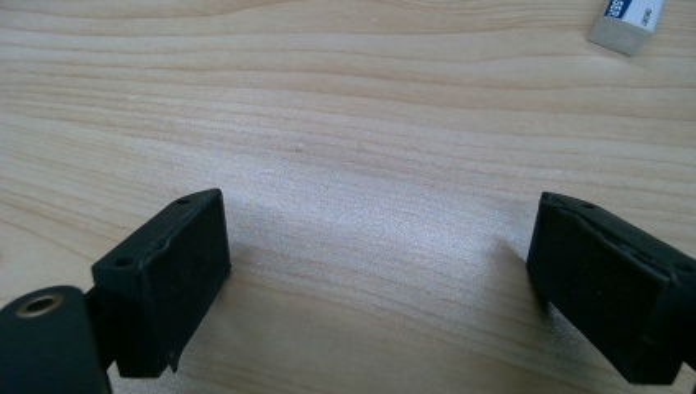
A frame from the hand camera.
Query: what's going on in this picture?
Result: two black gripper fingers are held open over a light wood-grain surface, with a small white and blue block partly in view at the top right.
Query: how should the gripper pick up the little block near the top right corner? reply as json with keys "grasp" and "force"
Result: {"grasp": "move so the block is between the fingers, then close on its opposite sides", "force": "gentle"}
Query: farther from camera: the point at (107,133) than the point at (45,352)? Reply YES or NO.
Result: YES
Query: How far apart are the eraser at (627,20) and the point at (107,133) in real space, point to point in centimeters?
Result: 19.0
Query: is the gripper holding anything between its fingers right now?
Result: no, there's nothing between the fingers.
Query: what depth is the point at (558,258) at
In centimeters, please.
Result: 7.9
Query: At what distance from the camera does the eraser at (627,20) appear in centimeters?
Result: 13.1
